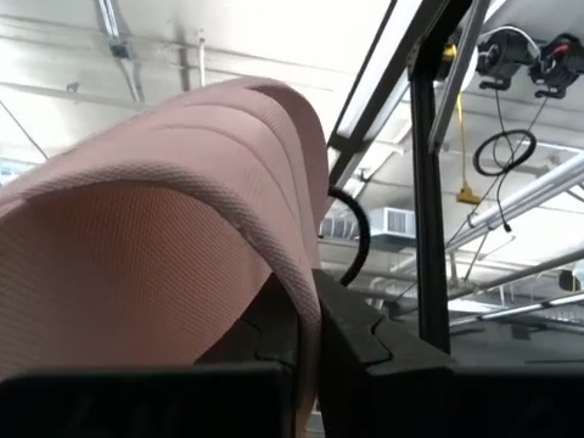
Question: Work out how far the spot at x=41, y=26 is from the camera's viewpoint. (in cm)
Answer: 244.8 centimeters

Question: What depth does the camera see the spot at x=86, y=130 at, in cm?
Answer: 325.8 centimeters

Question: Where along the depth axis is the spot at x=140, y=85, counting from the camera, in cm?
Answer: 285.0 centimeters

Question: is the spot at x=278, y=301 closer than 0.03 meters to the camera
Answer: nope

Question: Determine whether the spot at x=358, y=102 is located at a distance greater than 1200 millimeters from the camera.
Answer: yep

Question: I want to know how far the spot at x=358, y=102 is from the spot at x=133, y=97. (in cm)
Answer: 203.5 centimeters

